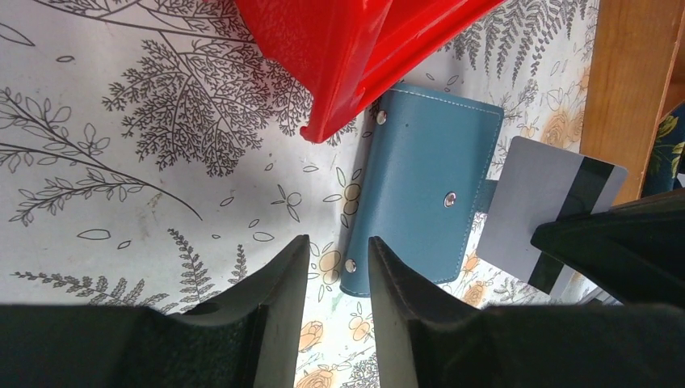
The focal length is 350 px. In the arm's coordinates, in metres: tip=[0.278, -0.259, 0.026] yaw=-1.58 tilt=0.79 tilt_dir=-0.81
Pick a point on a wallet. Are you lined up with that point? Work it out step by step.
Wallet: pixel (426, 187)
Where the gripper would land if it went straight down: (315, 225)
Gap right in the image: about 0.053 m
Gap up in the image: about 0.013 m
Image right, in the arm's axes = (cos(yaw), sin(yaw)) = (cos(-1.58), sin(-1.58)) = (-0.009, -1.000)
Image up, in the arm's axes = (-sin(yaw), cos(yaw)) = (1.000, -0.009)
Move = gap right * image right + gap up * image up = 0.053 * (-0.009, -1.000) + 0.013 * (1.000, -0.009) = (0.013, -0.053) m
Goal = tip + move = (0.278, -0.259) + (0.013, -0.053) = (0.291, -0.312) m
Distance to move = sqrt(0.013^2 + (-0.053)^2) = 0.055 m
Lined up (within 0.02 m)? 0.055 >= 0.02, so no
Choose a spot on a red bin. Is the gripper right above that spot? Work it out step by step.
Red bin: pixel (348, 44)
Where the gripper would land if it went straight down: (315, 225)
Gap right in the image: about -0.034 m (as if seen from straight overhead; perspective puts the point's pixel right of the landing spot)
Gap up in the image: about 0.074 m
Image right, in the arm's axes = (cos(yaw), sin(yaw)) = (cos(-1.58), sin(-1.58)) = (-0.009, -1.000)
Image up, in the arm's axes = (-sin(yaw), cos(yaw)) = (1.000, -0.009)
Move = gap right * image right + gap up * image up = -0.034 * (-0.009, -1.000) + 0.074 * (1.000, -0.009) = (0.074, 0.033) m
Goal = tip + move = (0.278, -0.259) + (0.074, 0.033) = (0.352, -0.226) m
Distance to move = sqrt(0.074^2 + 0.033^2) = 0.081 m
Lined up (within 0.02 m)? 0.081 >= 0.02, so no
